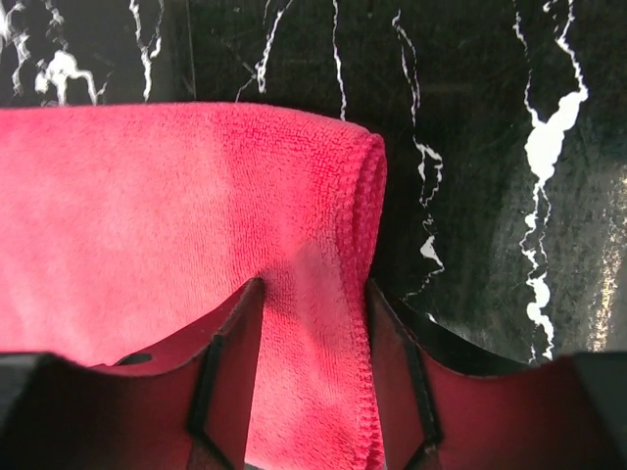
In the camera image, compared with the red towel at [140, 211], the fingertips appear lower.
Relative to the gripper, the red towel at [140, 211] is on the left.
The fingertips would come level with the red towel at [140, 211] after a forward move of 0.025 m.
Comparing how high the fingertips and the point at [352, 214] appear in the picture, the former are lower.
